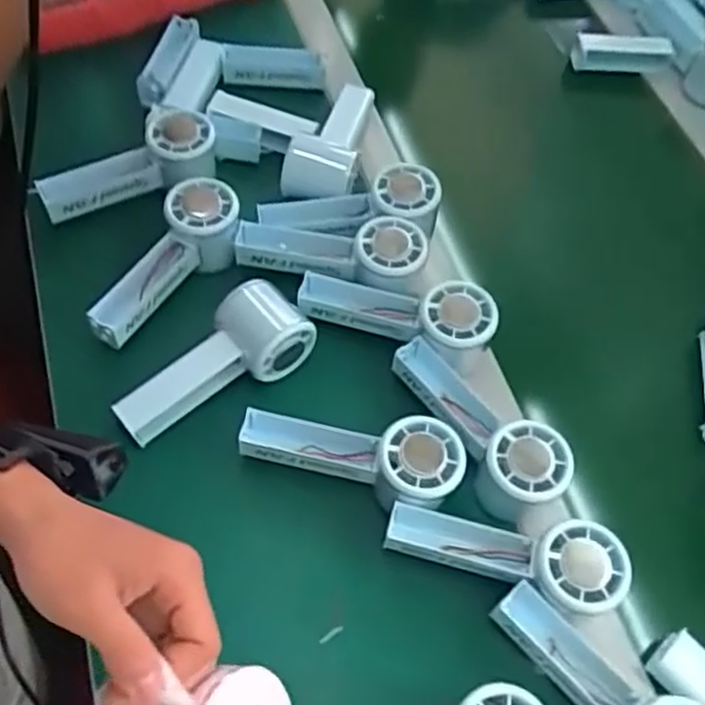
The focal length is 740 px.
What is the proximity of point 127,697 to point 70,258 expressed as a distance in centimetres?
43.4

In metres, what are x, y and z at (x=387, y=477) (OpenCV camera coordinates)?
(0.023, 0.083, 0.487)

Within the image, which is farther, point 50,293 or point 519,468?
point 50,293

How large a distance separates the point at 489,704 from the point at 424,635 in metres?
0.096

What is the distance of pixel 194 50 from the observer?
736 mm

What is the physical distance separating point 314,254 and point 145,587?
32.6cm

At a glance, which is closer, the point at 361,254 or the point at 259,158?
the point at 361,254

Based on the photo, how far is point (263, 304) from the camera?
551mm

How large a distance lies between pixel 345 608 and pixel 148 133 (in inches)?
16.36

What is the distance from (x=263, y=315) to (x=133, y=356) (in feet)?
0.558

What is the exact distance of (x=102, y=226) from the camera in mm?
649

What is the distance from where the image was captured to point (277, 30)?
0.743 m

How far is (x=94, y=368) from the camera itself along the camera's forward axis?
664 millimetres

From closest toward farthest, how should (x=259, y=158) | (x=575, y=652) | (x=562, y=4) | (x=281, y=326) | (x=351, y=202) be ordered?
1. (x=575, y=652)
2. (x=281, y=326)
3. (x=351, y=202)
4. (x=259, y=158)
5. (x=562, y=4)

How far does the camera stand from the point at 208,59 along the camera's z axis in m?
0.726

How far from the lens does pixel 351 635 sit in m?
0.532

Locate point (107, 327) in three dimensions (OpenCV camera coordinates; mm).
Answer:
(-178, -18, 539)

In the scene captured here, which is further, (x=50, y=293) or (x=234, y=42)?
(x=234, y=42)

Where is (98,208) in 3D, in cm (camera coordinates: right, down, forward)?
(-21.3, -12.1, 62.0)

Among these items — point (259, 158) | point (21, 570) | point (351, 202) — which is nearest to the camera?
point (21, 570)

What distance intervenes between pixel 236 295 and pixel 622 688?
0.367m

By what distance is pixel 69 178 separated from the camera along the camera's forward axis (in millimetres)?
599

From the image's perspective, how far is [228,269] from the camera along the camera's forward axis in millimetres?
608
